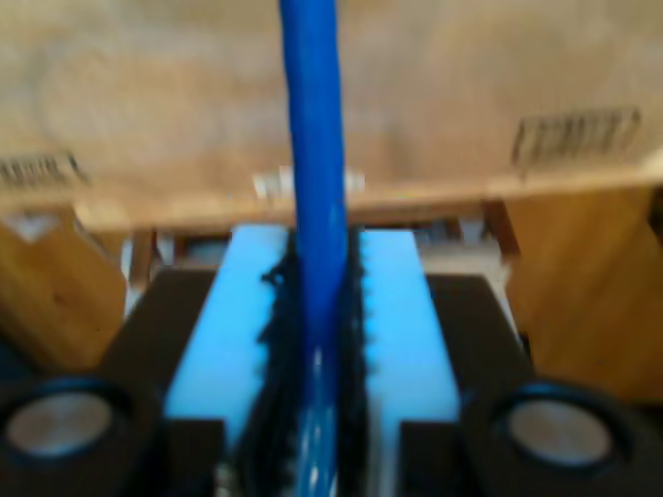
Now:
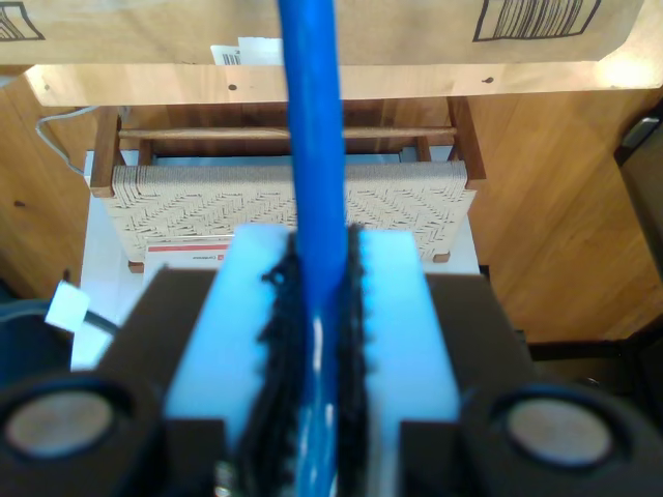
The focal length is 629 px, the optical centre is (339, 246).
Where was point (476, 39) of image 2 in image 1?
[514, 156]
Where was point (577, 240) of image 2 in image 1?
[619, 306]
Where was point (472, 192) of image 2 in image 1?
[508, 267]
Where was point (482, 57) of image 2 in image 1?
[520, 168]
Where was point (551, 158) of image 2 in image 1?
[585, 226]
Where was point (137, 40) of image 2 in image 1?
[182, 181]
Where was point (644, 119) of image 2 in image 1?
out of view
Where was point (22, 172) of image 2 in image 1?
[62, 269]
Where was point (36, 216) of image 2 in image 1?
[75, 311]
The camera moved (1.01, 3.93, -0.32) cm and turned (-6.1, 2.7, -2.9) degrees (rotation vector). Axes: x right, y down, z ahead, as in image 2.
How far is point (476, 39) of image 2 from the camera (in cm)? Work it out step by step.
Match in image 1: (514, 156)
Lens distortion: small
With the camera's turn undone = (514, 156) rotated by (6.1, -2.7, 2.9) degrees = (492, 96)
Parallax in y = 96 - 39 = 57 px
Pixels from centre = 96 - 246 = -150 px
Depth = (focal length * move down - pixels from centre * move ahead) / parallax = (629 * 3.93 - (-150) * (-0.32)) / 57 = (2471.97 - 48) / 57 = 2423.97 / 57 = 42.5 cm
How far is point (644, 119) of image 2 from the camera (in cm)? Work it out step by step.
Match in image 1: out of view, so can't triangulate
Depth ~ 188.1 cm
